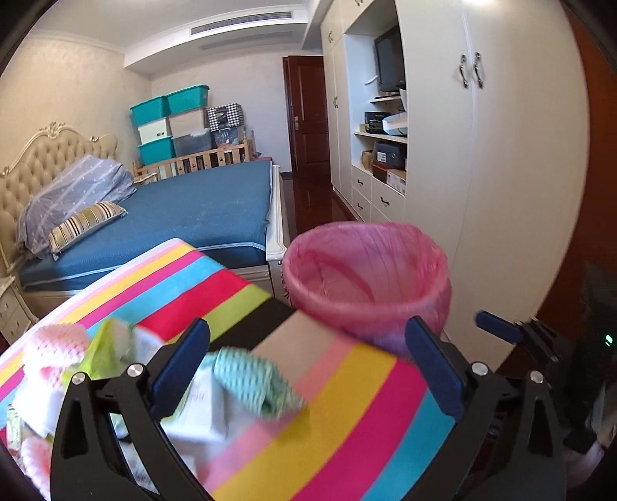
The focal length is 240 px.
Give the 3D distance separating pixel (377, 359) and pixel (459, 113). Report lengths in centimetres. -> 85
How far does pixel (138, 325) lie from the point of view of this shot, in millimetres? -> 251
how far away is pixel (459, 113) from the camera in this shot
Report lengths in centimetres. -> 60
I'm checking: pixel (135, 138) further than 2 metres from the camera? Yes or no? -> yes
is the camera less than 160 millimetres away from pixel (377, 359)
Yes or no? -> no
